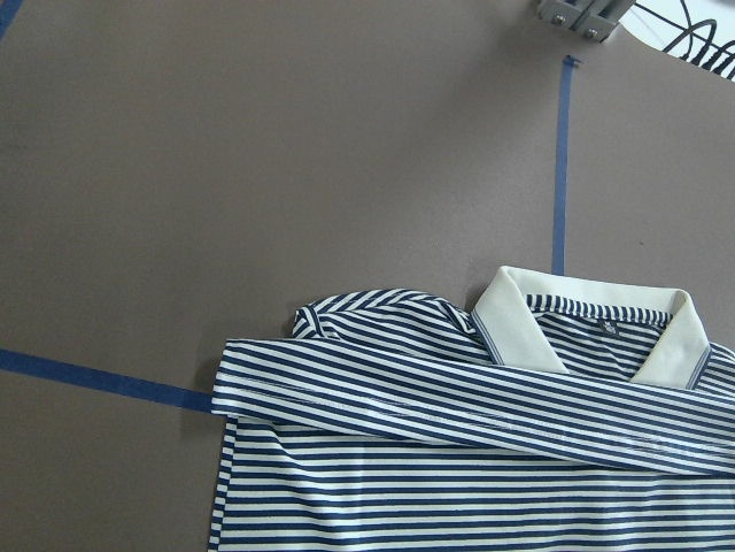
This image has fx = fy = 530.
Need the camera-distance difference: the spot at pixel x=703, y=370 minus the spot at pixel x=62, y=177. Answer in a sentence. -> The front-to-back separation from the spot at pixel x=62, y=177 back to the spot at pixel x=703, y=370 is 7.0 centimetres.
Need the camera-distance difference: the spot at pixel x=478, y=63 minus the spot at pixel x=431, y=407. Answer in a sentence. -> The front-to-back separation from the spot at pixel x=431, y=407 back to the spot at pixel x=478, y=63 is 11.1 centimetres.
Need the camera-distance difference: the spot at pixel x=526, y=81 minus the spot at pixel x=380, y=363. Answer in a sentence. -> The front-to-back separation from the spot at pixel x=380, y=363 back to the spot at pixel x=526, y=81 is 12.1 centimetres.
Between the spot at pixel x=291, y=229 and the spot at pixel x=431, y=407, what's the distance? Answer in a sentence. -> The actual distance between the spot at pixel x=291, y=229 and the spot at pixel x=431, y=407 is close to 14.0 centimetres.
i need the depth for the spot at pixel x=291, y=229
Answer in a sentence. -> Relative to the camera, the spot at pixel x=291, y=229 sits at a depth of 33.9 centimetres.
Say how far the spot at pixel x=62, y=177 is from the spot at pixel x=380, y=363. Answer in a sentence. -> In the real scene, the spot at pixel x=62, y=177 and the spot at pixel x=380, y=363 are separated by 21.5 centimetres, point to point.
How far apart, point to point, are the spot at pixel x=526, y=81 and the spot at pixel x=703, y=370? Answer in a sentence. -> Measured in 3D, the distance from the spot at pixel x=526, y=81 to the spot at pixel x=703, y=370 is 26.0 centimetres.
